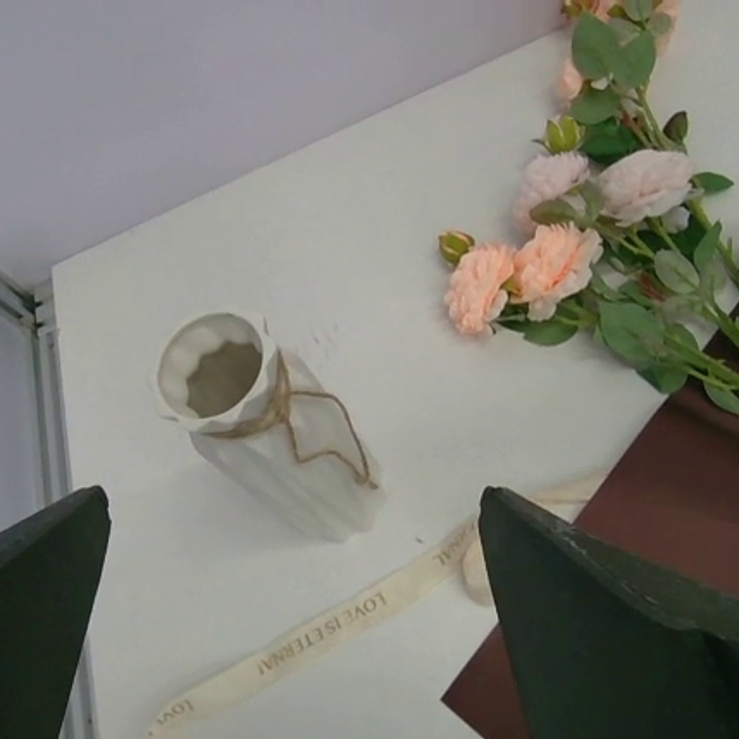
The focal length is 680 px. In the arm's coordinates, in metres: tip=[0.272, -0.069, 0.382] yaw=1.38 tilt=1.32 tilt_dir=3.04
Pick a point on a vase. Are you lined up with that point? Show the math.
Vase: pixel (262, 421)
Where the gripper would land if lowered vertically: (473, 656)
Gap right in the image ~ -0.071 m
Gap up in the image ~ 0.096 m
Image right, in the arm's axes = (cos(yaw), sin(yaw)) = (cos(1.38), sin(1.38)) = (0.190, 0.982)
Image up, in the arm's axes = (-sin(yaw), cos(yaw)) = (-0.982, 0.190)
Move = gap right * image right + gap up * image up = -0.071 * (0.190, 0.982) + 0.096 * (-0.982, 0.190) = (-0.108, -0.051) m
Goal = tip + move = (0.272, -0.069) + (-0.108, -0.051) = (0.164, -0.120) m
Length of the move = sqrt((-0.108)**2 + (-0.051)**2) = 0.119 m
Lined up (within 0.02 m)? 0.119 >= 0.02, so no
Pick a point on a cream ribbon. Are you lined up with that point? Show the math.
Cream ribbon: pixel (391, 595)
Where the gripper would land if lowered vertically: (473, 656)
Gap right in the image ~ -0.055 m
Gap up in the image ~ 0.045 m
Image right, in the arm's axes = (cos(yaw), sin(yaw)) = (cos(1.38), sin(1.38)) = (0.190, 0.982)
Image up, in the arm's axes = (-sin(yaw), cos(yaw)) = (-0.982, 0.190)
Move = gap right * image right + gap up * image up = -0.055 * (0.190, 0.982) + 0.045 * (-0.982, 0.190) = (-0.055, -0.045) m
Goal = tip + move = (0.272, -0.069) + (-0.055, -0.045) = (0.217, -0.114) m
Length of the move = sqrt((-0.055)**2 + (-0.045)**2) = 0.071 m
Lined up (within 0.02 m)? 0.071 >= 0.02, so no
